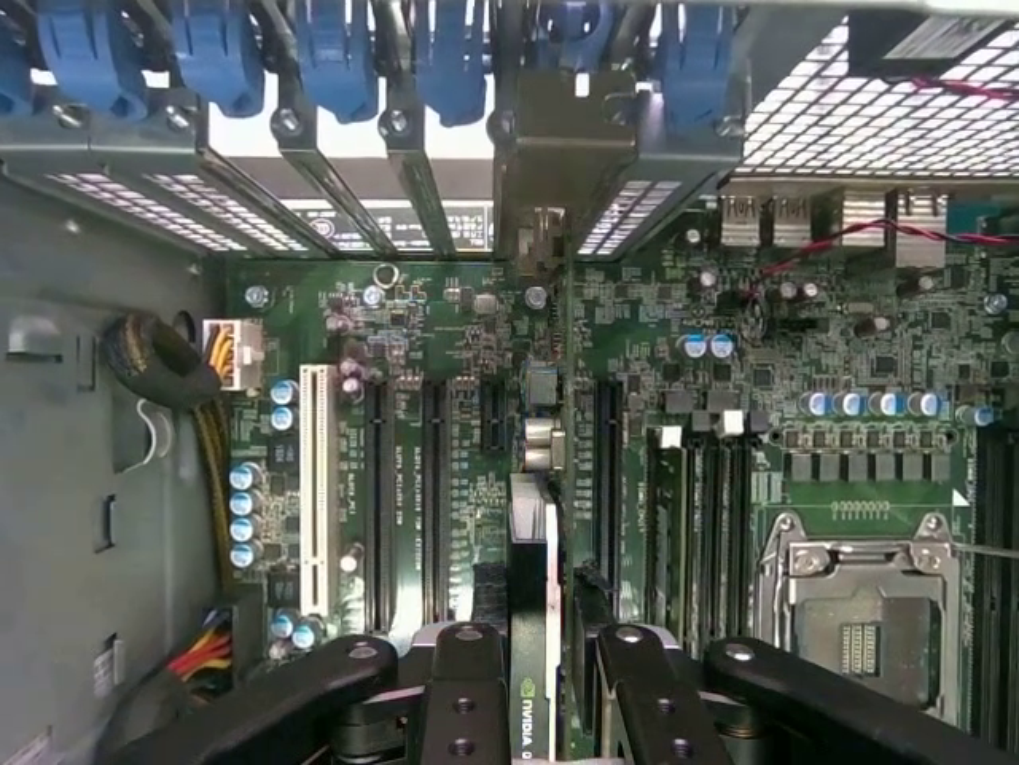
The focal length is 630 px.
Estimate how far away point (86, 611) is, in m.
0.159
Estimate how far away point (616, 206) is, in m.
0.153
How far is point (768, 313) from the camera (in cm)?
22.6
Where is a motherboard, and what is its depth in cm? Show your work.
Pixel: (734, 442)
Endpoints: (231, 509), (977, 455)
Size in pixels = √((977 − 231)² + (509 − 455)²) = 748 px
True size ≈ 27.2 cm
Depth = focal length × true size ÷ size in pixels = 630 × 27.2 ÷ 748 = 22.9 cm
